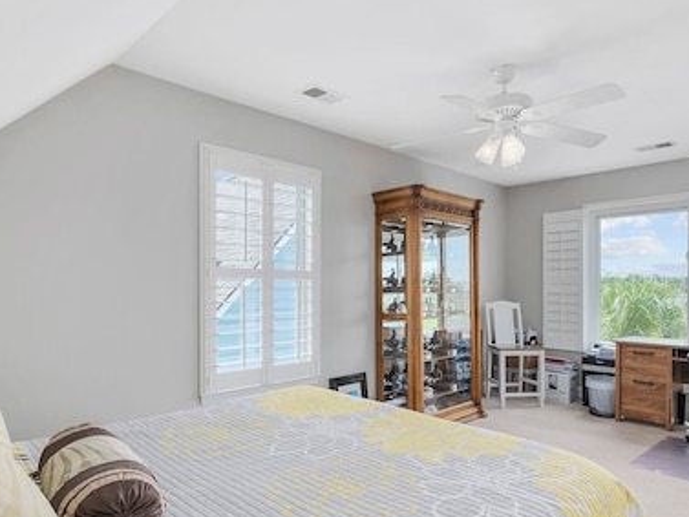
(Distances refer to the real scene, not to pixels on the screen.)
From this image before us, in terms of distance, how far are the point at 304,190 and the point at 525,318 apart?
3.48 metres

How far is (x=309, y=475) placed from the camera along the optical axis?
4.87 ft

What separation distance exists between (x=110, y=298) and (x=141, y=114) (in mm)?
1127

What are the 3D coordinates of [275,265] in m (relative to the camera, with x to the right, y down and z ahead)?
(-0.51, 0.06, 3.74)

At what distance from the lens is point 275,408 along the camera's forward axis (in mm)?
2275

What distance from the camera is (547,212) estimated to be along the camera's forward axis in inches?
235

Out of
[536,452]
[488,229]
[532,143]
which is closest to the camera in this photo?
[536,452]

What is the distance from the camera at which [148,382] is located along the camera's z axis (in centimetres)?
307

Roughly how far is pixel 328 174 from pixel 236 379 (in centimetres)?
181

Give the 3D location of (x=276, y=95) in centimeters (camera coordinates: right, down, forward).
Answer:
(-45, -108, 349)

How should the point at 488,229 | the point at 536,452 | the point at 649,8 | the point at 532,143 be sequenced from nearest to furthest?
the point at 536,452
the point at 649,8
the point at 532,143
the point at 488,229

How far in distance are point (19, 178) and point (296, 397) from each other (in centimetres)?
183

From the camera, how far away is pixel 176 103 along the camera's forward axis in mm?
3308

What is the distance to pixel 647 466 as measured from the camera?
11.5 ft

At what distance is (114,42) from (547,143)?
3465 millimetres

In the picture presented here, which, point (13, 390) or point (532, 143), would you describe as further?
point (532, 143)

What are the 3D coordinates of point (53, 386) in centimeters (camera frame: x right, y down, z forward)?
(-157, 70, 272)

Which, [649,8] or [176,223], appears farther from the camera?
[176,223]

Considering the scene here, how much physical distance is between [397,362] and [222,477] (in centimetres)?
322

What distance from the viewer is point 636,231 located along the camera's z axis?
17.8 feet

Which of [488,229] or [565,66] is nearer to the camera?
[565,66]

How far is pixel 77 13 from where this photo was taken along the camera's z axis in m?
1.53

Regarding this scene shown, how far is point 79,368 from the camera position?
9.23ft
